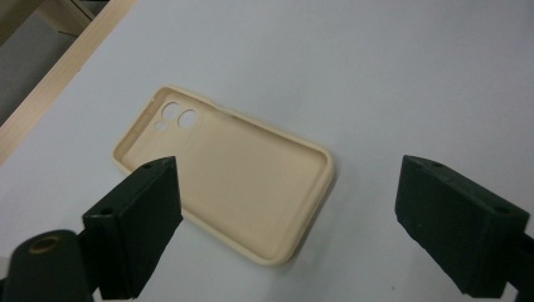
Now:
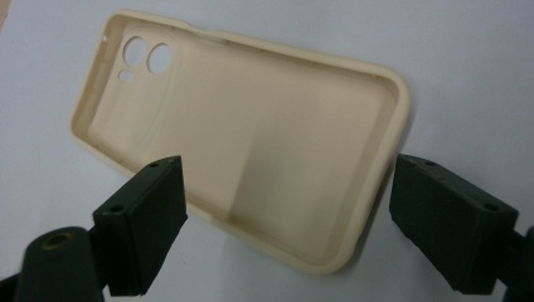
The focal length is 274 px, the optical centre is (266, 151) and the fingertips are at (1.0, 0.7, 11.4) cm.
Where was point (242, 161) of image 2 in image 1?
[229, 192]
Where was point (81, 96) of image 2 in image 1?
[126, 134]
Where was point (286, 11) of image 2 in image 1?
[274, 106]
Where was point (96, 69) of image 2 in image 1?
[141, 118]
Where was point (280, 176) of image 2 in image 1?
[252, 204]
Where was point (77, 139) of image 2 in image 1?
[116, 161]
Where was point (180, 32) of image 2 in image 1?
[205, 105]
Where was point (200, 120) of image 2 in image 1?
[206, 162]
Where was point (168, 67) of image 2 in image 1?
[191, 125]
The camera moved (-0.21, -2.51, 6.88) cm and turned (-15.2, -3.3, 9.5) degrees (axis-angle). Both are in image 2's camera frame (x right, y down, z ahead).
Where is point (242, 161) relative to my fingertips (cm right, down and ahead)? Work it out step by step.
Same point in image 1: (229, 192)
Lens distortion: small
With the camera's turn undone = (229, 192) rotated by (15.2, 3.3, -9.5) degrees = (246, 123)
Disparity in y = 123 - 161 = -38 px
Pixels from centre = 123 - 151 = -28 px
Depth = (focal length * move down - pixels from centre * move ahead) / disparity = (274 * (-2.51) - (-28) * 6.88) / (-38) = (-687.74 - (-192.64)) / (-38) = -495.1 / (-38) = 13.0 cm
Right of the camera = (x - centre x) * depth / focal length = (242 - 266) * 13.0 / 274 = -1.1 cm
Down from the camera = (y - centre y) * depth / focal length = (161 - 151) * 13.0 / 274 = 0.5 cm
Offset = (right, down, depth) - fingertips = (-1.1, 0.5, 13.0) - (1.0, 0.7, 11.4) = (-2.1, -0.2, 1.6) cm
Between the fingers? no
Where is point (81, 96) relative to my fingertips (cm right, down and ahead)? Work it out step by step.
Same point in image 1: (126, 134)
Lens distortion: small
With the camera's turn undone = (126, 134) rotated by (15.2, 3.3, -9.5) degrees = (133, 83)
Disparity in x = 133 - 81 = 52 px
Pixels from centre = 133 - 266 = -133 px
Depth = (focal length * move right - pixels from centre * move ahead) / disparity = (274 * (-0.21) - (-133) * 6.88) / 52 = (-57.54 - (-915.04)) / 52 = 857.5 / 52 = 16.5 cm
Right of the camera ~ -11.3 cm
Down from the camera ~ -3.4 cm
Offset = (right, down, depth) - fingertips = (-11.3, -3.4, 16.5) - (1.0, 0.7, 11.4) = (-12.3, -4.1, 5.1) cm
Between the fingers? no
